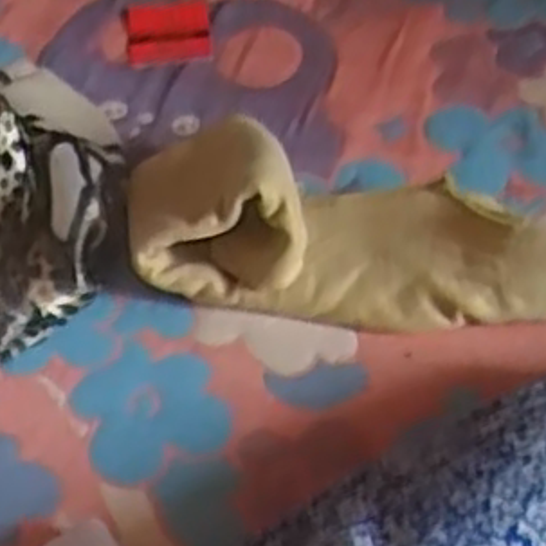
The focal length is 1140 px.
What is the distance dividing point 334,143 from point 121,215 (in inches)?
6.27

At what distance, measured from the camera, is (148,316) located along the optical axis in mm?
640

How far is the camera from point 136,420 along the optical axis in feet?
1.925

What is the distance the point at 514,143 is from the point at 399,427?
0.234 metres

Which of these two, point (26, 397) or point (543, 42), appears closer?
point (26, 397)

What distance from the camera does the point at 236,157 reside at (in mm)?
640

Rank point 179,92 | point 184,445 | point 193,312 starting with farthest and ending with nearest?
point 179,92, point 193,312, point 184,445

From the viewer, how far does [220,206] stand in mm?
610

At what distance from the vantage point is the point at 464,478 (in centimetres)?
47.2

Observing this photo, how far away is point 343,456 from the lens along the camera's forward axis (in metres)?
0.578

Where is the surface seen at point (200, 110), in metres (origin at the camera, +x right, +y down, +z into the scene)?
(-0.049, -0.109, 0.772)

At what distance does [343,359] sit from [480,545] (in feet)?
0.635

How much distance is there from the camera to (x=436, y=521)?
1.474ft

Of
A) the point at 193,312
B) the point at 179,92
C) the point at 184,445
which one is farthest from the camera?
the point at 179,92

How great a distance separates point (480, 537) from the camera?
0.443 meters

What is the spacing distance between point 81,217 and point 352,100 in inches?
8.78

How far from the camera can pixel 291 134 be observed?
29.78 inches

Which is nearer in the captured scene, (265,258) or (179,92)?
(265,258)

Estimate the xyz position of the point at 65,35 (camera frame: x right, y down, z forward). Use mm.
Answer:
(-152, -174, 835)

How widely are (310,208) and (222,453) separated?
167 mm

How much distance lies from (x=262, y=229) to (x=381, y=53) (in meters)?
0.248

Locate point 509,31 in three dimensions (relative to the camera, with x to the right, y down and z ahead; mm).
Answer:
(167, -171, 839)
